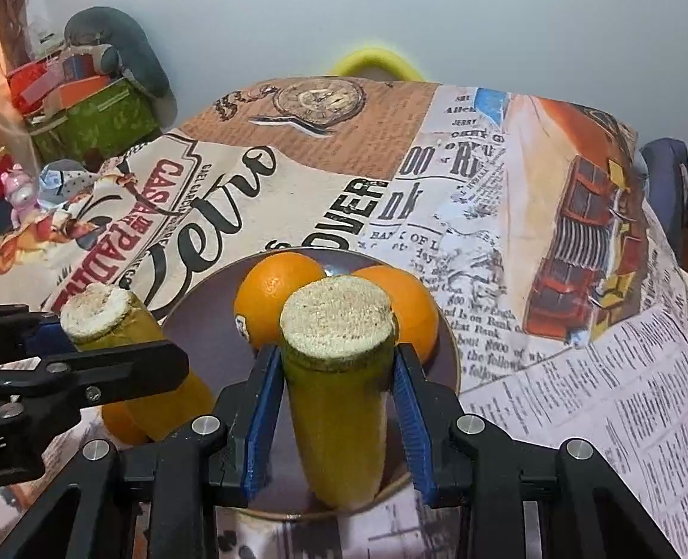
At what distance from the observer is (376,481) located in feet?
0.473

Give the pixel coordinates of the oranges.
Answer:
(278, 289)

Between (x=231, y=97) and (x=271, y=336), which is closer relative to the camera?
(x=271, y=336)

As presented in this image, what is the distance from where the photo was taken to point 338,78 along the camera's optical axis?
52.6 cm

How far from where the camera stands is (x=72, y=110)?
99.5cm

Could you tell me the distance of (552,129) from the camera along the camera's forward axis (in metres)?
0.369

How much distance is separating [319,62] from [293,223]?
1059mm

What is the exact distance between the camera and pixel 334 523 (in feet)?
0.525

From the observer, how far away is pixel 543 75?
37.26 inches

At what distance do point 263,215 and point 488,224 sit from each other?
0.213 m

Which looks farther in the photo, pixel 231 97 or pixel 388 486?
pixel 231 97

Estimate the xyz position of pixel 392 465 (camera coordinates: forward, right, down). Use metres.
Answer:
(0.170, 0.025, 0.094)

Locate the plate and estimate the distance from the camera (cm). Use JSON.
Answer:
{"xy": [201, 313], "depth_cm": 25.0}

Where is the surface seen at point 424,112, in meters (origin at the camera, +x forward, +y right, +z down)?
(0.455, 0.110, -0.222)

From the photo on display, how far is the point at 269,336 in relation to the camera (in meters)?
0.203

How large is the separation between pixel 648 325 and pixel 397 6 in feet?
3.783

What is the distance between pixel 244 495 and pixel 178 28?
1.598m

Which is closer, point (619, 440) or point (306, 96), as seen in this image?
point (619, 440)

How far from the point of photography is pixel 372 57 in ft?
3.463
